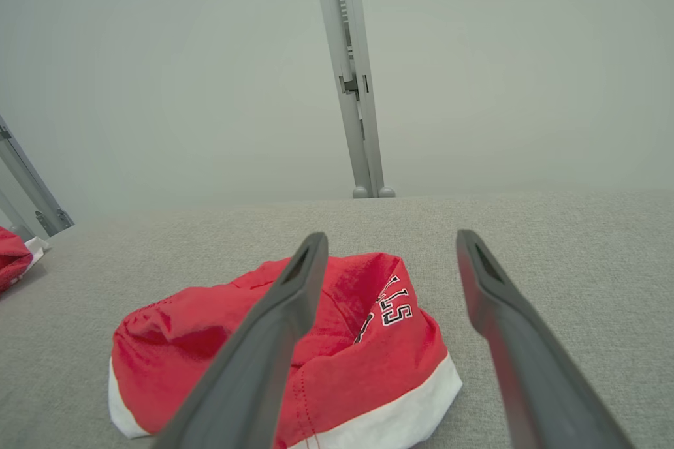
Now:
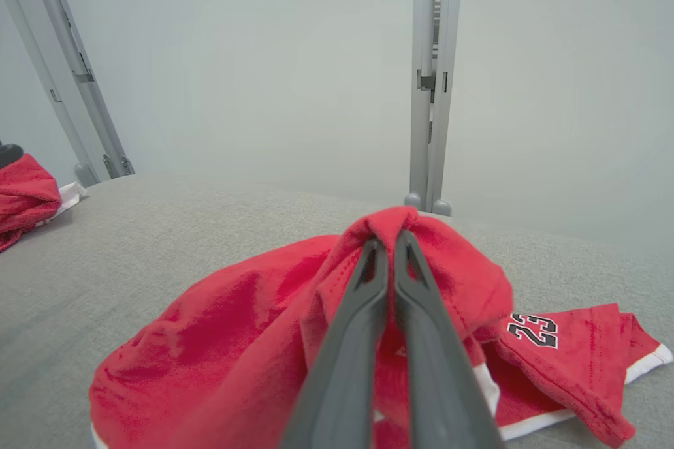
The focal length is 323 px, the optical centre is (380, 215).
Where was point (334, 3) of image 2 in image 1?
[251, 27]
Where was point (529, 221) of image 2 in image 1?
[461, 189]
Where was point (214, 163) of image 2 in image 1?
[159, 196]
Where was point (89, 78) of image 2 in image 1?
[4, 136]
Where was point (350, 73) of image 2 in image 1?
[279, 88]
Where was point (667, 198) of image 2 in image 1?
[560, 148]
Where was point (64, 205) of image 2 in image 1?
[33, 259]
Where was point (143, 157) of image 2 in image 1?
[79, 205]
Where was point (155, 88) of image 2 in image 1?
[81, 133]
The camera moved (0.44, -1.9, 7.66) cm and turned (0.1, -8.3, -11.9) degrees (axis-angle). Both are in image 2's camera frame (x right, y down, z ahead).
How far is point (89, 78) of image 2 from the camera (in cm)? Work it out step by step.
Match in image 1: (4, 136)
Lens distortion: too large to triangulate
Depth by eye: about 94.3 cm
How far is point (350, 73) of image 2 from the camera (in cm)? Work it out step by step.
Match in image 1: (279, 88)
Lens distortion: small
Corrected for the turn = (279, 88) rotated by (-0.1, 8.3, 11.9) degrees = (355, 79)
Parallax in y = 79 - 73 = 6 px, too small to triangulate
Depth by eye: about 66.9 cm
